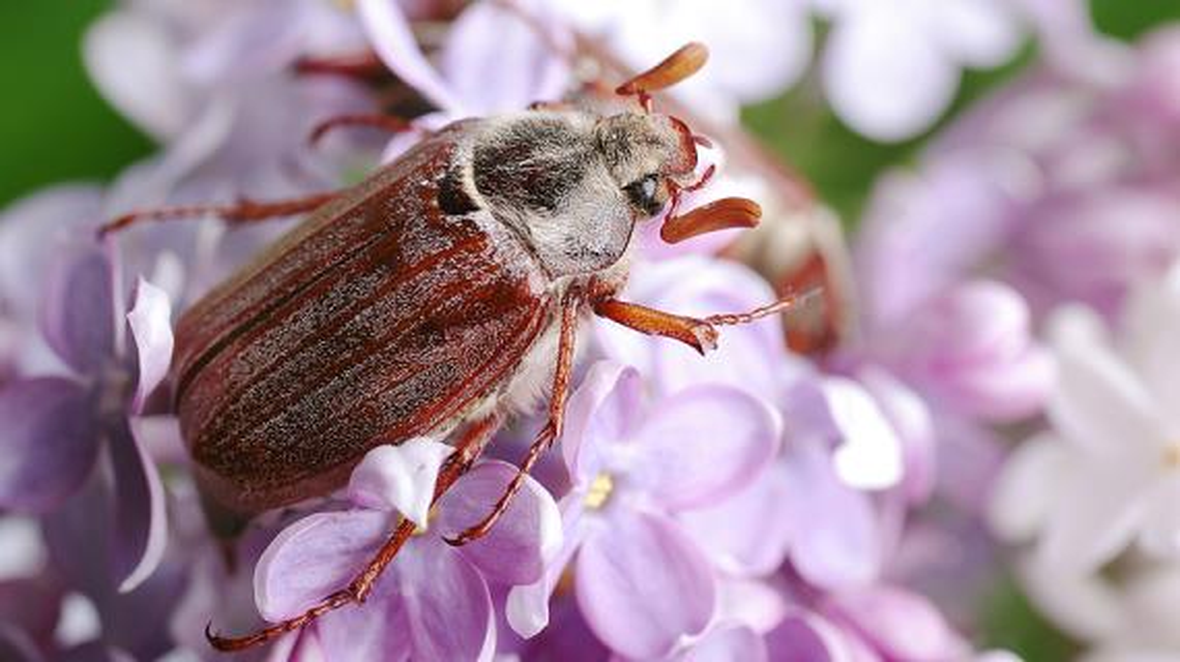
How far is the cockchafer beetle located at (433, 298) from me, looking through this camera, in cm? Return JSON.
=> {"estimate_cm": 12.5}
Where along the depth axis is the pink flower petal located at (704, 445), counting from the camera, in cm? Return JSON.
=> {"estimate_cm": 13.0}
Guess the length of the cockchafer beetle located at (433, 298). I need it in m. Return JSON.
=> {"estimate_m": 0.026}
